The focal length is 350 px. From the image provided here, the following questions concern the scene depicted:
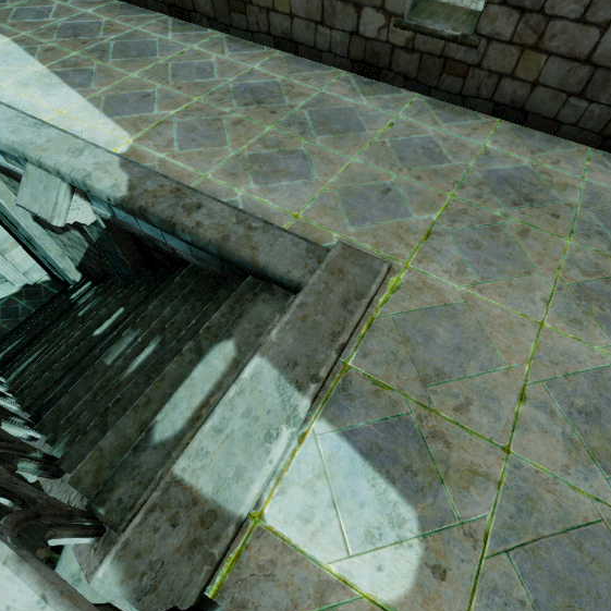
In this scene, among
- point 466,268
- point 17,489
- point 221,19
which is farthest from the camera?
point 221,19

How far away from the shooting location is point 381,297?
10.1 ft

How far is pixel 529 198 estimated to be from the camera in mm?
3829

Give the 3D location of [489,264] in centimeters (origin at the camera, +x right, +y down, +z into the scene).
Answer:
(180, -41, 331)

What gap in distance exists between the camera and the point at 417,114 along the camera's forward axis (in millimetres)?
4732

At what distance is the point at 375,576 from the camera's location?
80.1 inches

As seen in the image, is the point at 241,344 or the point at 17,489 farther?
the point at 241,344

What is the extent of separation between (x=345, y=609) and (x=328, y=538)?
1.12ft

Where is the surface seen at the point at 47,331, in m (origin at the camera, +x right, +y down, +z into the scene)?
(-4.69, 0.47, 6.61)

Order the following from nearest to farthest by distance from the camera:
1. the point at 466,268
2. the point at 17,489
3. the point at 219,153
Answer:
the point at 17,489
the point at 466,268
the point at 219,153

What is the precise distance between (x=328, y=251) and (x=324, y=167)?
1380mm

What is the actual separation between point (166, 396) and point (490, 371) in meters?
2.64

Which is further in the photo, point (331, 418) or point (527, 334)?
point (527, 334)

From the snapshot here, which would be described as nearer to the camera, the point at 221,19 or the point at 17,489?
the point at 17,489

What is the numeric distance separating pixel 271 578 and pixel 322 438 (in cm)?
83

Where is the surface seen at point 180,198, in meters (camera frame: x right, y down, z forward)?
(-1.27, -1.10, 3.64)

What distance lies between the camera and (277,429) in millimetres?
2381

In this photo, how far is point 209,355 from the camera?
287cm

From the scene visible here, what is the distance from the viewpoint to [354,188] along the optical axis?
3.88 m

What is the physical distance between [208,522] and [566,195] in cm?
475

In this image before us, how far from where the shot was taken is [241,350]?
2.89m

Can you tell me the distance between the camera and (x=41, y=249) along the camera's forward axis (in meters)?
7.96

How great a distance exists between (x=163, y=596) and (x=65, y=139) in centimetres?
458
